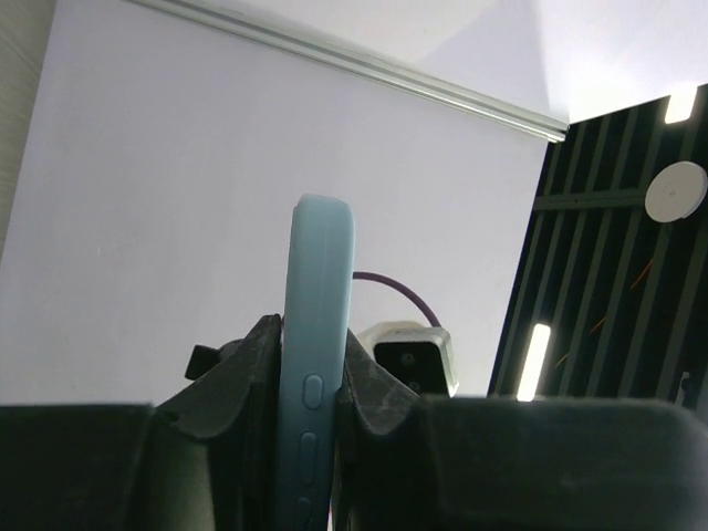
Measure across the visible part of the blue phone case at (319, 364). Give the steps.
Actual size ≈ 1.2 cm
Edges: (281, 361), (342, 367)
Size in pixels = √((342 - 281)² + (367 - 361)²) = 61 px
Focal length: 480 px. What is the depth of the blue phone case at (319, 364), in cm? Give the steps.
Depth = focal length × actual size / size in pixels = 480 × 1.2 / 61 = 9.4 cm
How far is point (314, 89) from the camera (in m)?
0.861
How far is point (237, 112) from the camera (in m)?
0.834
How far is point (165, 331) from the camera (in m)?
0.839
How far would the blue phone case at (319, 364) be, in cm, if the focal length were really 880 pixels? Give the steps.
Depth = focal length × actual size / size in pixels = 880 × 1.2 / 61 = 17.3 cm
